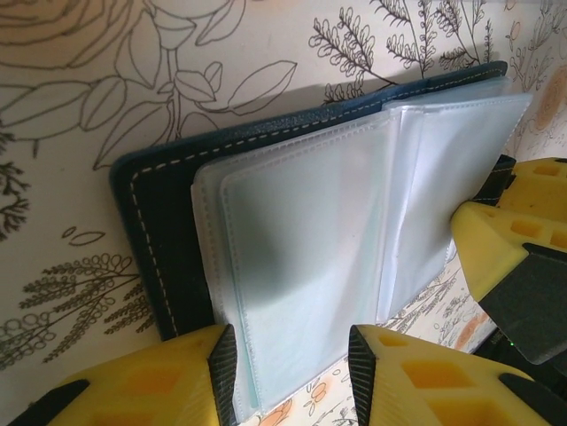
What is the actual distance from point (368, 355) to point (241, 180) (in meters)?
0.05

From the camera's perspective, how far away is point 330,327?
0.413 feet

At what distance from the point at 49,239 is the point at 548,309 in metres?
0.16

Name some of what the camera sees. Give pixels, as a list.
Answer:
- clear sleeves (301, 231)

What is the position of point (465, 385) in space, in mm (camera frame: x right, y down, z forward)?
(32, 31, 61)

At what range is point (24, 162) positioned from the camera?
2.23 inches

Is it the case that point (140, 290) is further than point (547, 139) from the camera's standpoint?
No

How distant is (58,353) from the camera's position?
73mm

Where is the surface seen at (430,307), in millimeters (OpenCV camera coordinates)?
(89, 58, 214)

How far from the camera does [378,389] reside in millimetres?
67

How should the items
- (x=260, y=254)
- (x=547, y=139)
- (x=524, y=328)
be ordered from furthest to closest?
1. (x=547, y=139)
2. (x=524, y=328)
3. (x=260, y=254)

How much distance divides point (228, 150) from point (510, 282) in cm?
12.2

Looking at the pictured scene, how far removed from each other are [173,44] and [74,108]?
2.1 cm

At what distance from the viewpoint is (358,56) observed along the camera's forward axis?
0.310ft

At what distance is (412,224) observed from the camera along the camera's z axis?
13.1 cm

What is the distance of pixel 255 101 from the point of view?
0.262 feet

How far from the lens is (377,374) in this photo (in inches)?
2.65
